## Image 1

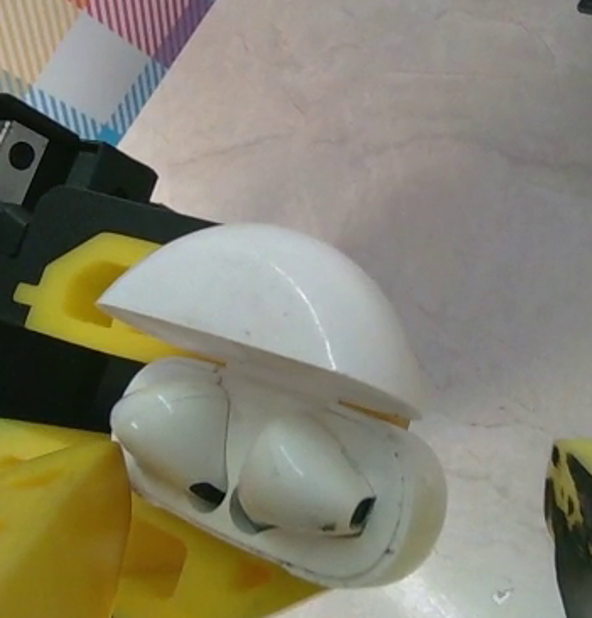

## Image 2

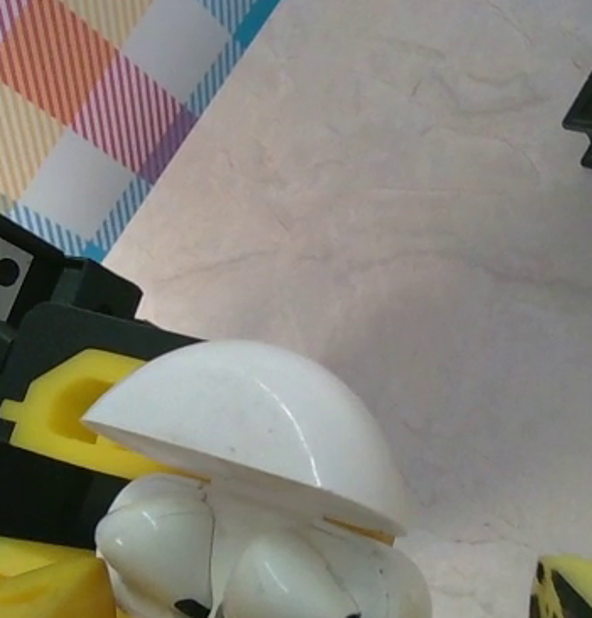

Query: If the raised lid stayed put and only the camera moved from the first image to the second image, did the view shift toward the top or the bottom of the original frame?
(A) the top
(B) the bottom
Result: A
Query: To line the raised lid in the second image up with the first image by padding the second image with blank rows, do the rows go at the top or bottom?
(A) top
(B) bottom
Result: B
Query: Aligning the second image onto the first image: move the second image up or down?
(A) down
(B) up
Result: B
